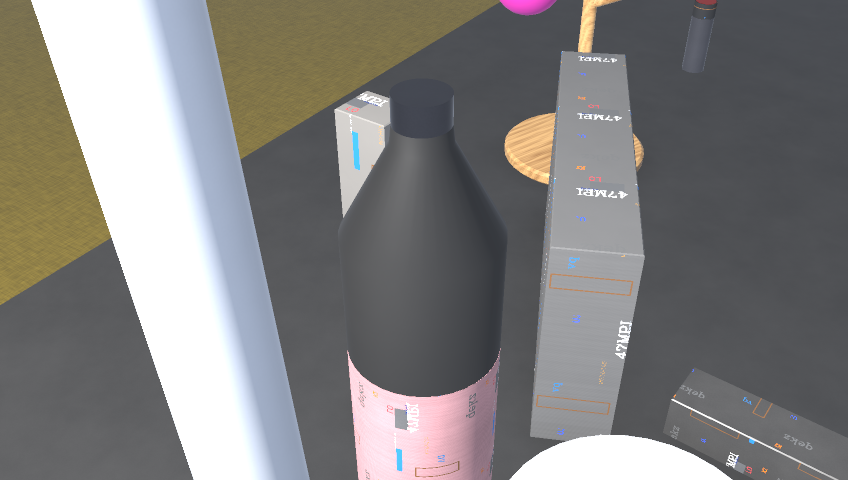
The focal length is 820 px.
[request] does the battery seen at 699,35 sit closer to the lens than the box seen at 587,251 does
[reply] No.
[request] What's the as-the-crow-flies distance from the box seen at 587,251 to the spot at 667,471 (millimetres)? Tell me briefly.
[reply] 182 mm
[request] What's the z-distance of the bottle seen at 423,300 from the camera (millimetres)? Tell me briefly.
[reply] I'd estimate 394 mm.
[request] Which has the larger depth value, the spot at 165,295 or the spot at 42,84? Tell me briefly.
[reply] The spot at 42,84 is farther.
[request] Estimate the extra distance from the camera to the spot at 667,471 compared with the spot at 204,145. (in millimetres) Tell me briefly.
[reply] By about 324 mm.
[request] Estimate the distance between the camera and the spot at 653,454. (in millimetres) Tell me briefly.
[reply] Around 578 mm.
